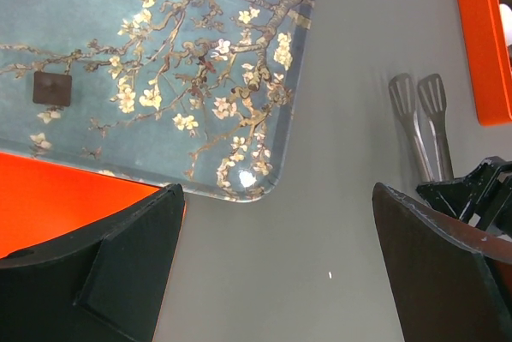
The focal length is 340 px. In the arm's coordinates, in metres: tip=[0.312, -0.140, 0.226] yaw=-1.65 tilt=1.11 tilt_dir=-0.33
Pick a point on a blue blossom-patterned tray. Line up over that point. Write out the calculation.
Blue blossom-patterned tray: pixel (176, 37)
Going straight down, the gripper lands at: (187, 200)
Gap right in the picture ≈ -0.021 m
Gap up in the picture ≈ 0.164 m
Picture right, in the arm's axes = (cos(yaw), sin(yaw)) = (cos(-1.65), sin(-1.65)) = (-0.079, -0.997)
Picture up, in the arm's axes = (-sin(yaw), cos(yaw)) = (0.997, -0.079)
Move = gap right × picture right + gap up × picture up = -0.021 × (-0.079, -0.997) + 0.164 × (0.997, -0.079) = (0.165, 0.008) m
Target = tip + move = (0.312, -0.140) + (0.165, 0.008) = (0.477, -0.132) m
Length of the move = √(0.165² + 0.008²) = 0.165 m
Lined up before moving (within 0.02 m)? 0.165 ≥ 0.02, so no
